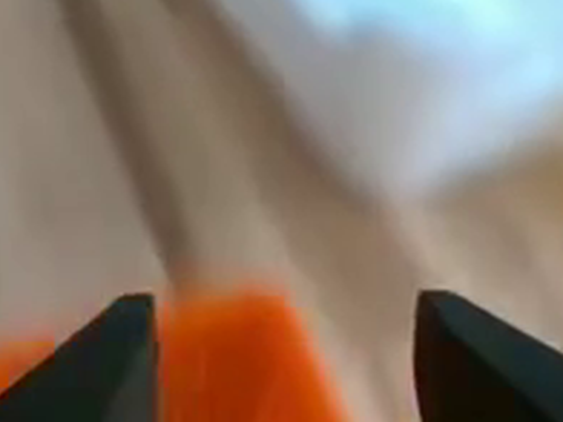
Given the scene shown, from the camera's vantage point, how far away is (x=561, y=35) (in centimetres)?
31.5

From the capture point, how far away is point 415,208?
0.36 m

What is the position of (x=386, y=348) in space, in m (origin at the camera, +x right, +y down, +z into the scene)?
(0.034, 0.046, 0.317)

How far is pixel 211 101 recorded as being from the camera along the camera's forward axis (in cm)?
38.2

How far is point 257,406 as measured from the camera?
24.9cm

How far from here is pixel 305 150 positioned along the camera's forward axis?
14.62 inches

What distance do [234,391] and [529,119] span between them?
0.563 ft

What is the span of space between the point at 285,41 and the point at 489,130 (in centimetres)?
8.4

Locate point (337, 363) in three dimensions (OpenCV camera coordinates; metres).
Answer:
(0.018, 0.050, 0.311)

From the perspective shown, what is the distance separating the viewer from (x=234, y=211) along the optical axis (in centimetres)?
34.6

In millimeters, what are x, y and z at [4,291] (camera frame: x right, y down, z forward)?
(-94, 27, 310)

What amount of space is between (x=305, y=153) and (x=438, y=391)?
0.28 meters

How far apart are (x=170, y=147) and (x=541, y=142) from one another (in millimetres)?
149

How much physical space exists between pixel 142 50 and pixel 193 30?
2.7 centimetres

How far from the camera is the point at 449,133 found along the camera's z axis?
337 mm

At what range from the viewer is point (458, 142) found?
34.5cm

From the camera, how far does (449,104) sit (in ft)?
1.05

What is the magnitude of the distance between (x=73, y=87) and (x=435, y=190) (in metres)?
0.15
